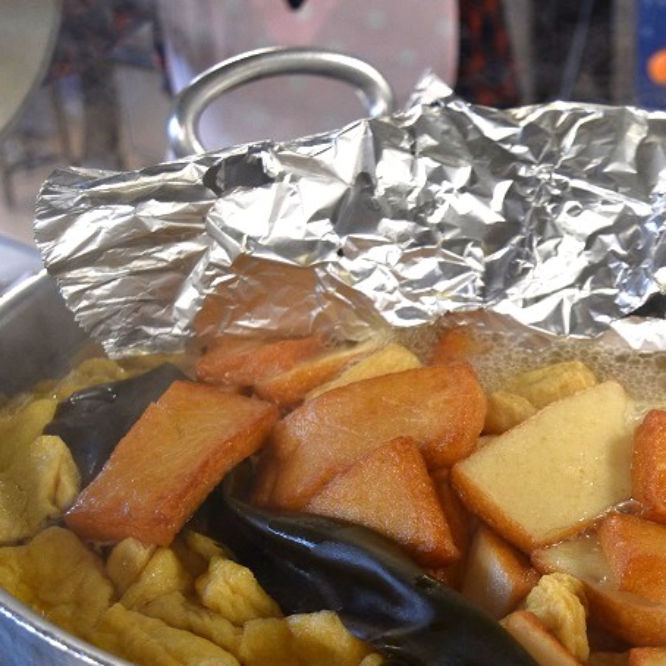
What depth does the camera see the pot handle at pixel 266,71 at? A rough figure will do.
75 centimeters
